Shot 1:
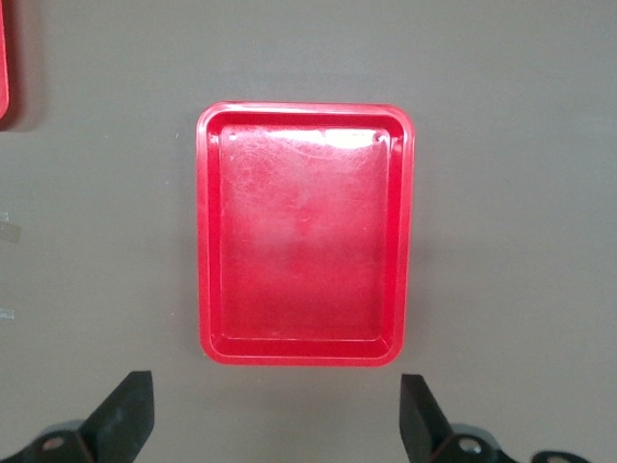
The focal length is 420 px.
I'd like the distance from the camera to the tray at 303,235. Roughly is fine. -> Depth: 22 inches.
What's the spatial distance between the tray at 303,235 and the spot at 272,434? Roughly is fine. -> Looks like 11 inches.
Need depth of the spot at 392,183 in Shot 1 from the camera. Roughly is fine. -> 21 inches.
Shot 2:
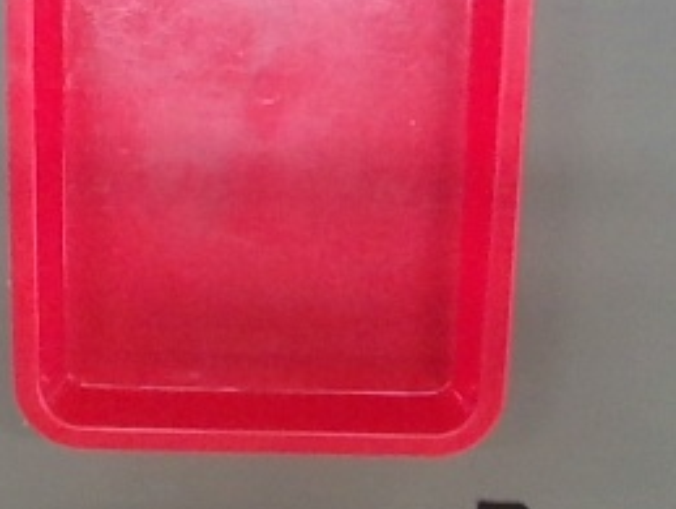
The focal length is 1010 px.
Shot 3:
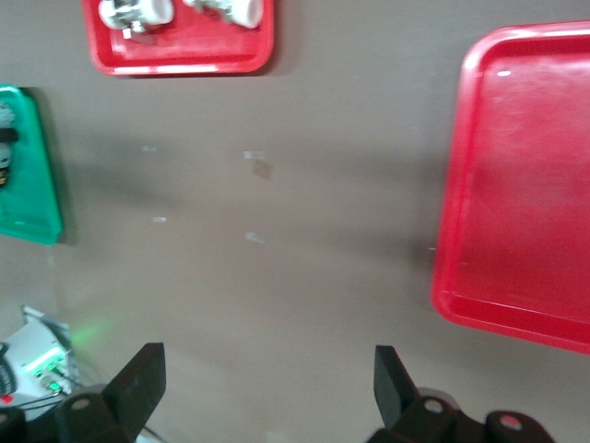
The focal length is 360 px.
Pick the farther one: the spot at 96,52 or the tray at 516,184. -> The spot at 96,52 is more distant.
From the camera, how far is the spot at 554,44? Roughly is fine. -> Approximately 13 inches.
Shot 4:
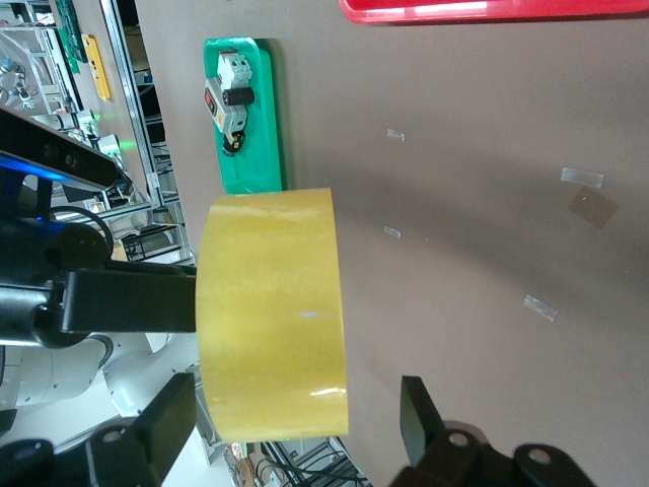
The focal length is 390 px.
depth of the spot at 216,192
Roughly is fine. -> The camera is 44 inches from the spot at 216,192.
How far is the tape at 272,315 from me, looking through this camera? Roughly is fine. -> 6 inches or so.
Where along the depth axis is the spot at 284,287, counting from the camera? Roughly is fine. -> I'd estimate 6 inches.
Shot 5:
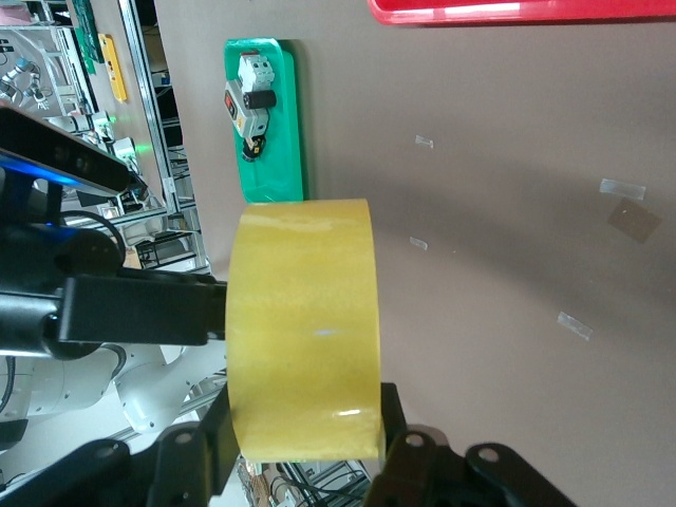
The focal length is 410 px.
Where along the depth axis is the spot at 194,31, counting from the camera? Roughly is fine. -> The depth is 40 inches.
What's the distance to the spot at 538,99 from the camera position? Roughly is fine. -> Close to 13 inches.
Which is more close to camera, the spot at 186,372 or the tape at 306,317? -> The tape at 306,317 is closer to the camera.
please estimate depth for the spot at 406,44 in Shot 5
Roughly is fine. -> Somewhere near 18 inches.
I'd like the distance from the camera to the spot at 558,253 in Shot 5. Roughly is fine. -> The depth is 14 inches.
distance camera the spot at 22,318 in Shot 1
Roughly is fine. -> 22 inches.
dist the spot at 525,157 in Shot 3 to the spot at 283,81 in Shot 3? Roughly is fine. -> They're about 12 inches apart.
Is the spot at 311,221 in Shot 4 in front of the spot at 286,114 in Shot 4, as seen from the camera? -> yes
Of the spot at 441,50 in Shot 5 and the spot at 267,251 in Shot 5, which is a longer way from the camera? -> The spot at 441,50 in Shot 5 is deeper.
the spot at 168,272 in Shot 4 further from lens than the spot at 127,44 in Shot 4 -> no
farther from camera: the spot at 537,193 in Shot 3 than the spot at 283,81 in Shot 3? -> no
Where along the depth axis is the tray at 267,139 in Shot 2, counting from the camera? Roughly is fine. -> It's about 21 inches away.
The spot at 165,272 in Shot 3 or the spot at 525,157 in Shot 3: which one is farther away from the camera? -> That's the spot at 165,272 in Shot 3.
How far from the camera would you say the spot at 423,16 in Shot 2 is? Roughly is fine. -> Maybe 21 inches.
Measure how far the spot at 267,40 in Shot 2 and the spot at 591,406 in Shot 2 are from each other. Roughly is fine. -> Close to 11 inches.
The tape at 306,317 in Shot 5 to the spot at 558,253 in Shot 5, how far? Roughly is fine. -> 12 inches
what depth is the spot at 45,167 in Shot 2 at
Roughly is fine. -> Somewhere near 21 inches.
